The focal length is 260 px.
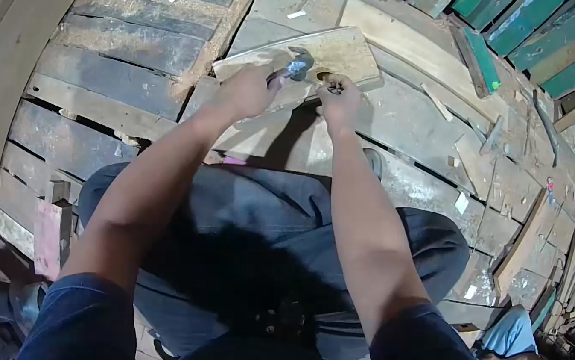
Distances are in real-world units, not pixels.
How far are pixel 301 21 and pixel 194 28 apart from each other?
25.9cm

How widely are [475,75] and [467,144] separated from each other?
21.5 centimetres

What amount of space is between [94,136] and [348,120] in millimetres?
583

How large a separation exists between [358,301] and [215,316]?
8.68 inches

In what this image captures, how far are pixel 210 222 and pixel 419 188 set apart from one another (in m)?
0.514

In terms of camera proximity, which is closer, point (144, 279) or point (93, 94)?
point (144, 279)

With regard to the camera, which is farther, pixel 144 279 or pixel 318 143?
pixel 318 143

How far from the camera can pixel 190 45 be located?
0.527 metres

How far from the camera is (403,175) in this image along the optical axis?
0.610m

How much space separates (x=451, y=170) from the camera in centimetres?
63.1

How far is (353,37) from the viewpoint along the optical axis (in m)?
0.521

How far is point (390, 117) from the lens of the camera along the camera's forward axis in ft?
1.974

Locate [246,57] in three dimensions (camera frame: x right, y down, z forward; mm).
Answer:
(-81, -249, 490)

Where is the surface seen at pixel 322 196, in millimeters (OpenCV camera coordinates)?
(60, 28, 448)

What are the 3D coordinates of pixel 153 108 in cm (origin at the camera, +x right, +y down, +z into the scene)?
(-29.6, -16.1, 51.4)

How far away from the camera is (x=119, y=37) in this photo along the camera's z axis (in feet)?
1.625

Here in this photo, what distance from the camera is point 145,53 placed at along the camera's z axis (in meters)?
0.516

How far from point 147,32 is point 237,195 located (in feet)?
1.584

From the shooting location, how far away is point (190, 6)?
523 millimetres

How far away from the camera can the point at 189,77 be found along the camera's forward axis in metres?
0.534
